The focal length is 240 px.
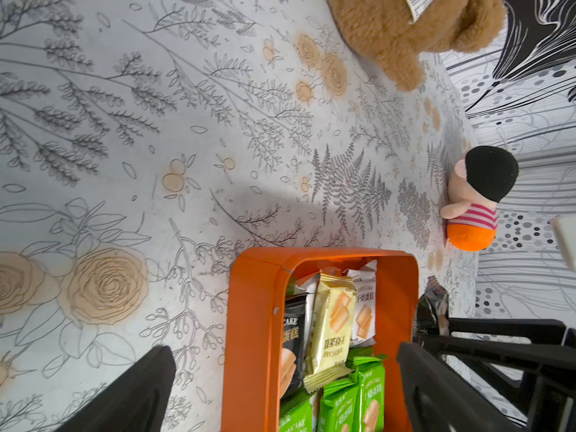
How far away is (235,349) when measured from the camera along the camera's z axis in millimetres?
165

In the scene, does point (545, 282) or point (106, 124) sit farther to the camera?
point (545, 282)

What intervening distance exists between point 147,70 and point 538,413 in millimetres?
291

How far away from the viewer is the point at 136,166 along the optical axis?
0.460 feet

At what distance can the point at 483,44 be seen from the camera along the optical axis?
0.295 meters

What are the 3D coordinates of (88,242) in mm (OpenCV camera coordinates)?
(-106, 13, 125)

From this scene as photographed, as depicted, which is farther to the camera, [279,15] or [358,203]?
[358,203]

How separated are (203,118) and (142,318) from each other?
127 mm

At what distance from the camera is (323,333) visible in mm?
199

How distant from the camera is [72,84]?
0.399 feet

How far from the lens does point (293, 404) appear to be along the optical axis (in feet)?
0.588

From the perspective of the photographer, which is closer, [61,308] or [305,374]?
[61,308]

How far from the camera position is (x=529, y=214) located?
2.134 ft

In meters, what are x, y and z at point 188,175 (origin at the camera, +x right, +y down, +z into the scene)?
(-0.067, -0.025, 0.161)

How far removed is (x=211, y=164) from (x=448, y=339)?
0.717 ft

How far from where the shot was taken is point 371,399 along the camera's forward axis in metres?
0.242

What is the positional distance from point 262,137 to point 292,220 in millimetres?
73

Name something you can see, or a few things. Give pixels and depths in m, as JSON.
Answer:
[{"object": "box wall", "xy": [252, 336], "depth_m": 0.151}]
